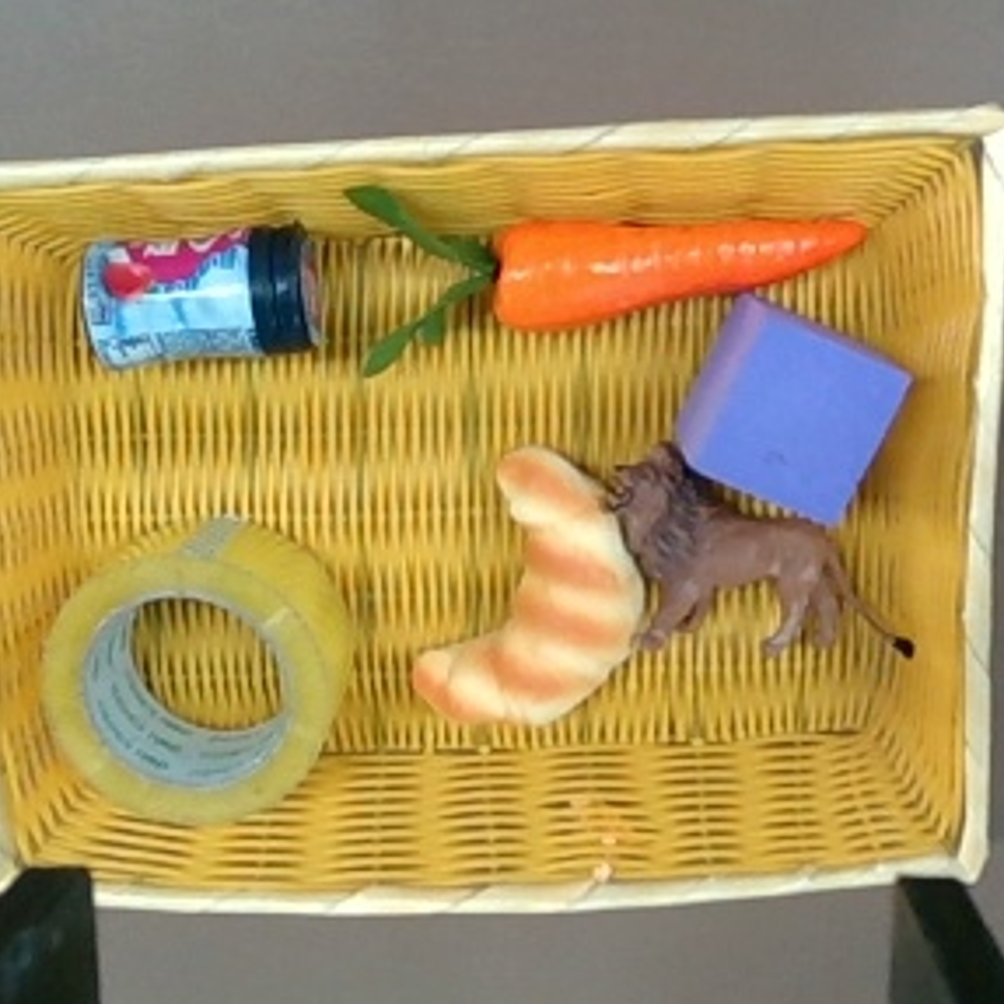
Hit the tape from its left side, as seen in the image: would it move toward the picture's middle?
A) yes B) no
A) yes
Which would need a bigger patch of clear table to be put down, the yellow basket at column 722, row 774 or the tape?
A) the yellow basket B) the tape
A) the yellow basket
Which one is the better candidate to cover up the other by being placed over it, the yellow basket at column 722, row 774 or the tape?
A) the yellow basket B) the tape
A) the yellow basket
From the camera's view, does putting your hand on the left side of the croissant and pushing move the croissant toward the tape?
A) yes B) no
B) no
